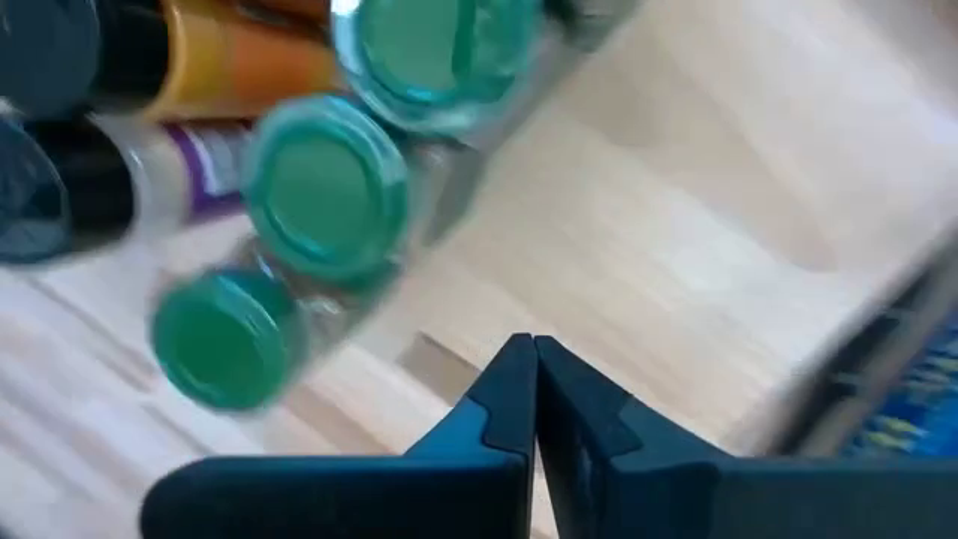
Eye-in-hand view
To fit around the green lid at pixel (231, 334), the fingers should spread 4.5 centimeters.
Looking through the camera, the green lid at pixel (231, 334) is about 14.1 centimeters away.
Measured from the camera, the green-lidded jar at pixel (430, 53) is 10.8 centimeters away.
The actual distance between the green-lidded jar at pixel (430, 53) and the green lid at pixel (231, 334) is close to 9.7 centimeters.
